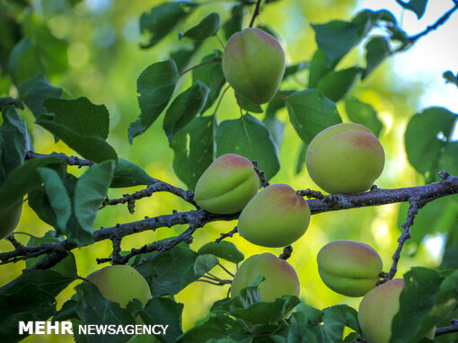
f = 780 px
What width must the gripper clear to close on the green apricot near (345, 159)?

40 millimetres

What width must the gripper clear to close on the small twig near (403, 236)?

5 millimetres

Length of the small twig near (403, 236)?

50 millimetres

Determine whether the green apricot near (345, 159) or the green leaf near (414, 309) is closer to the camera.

The green leaf

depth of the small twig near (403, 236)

425 millimetres

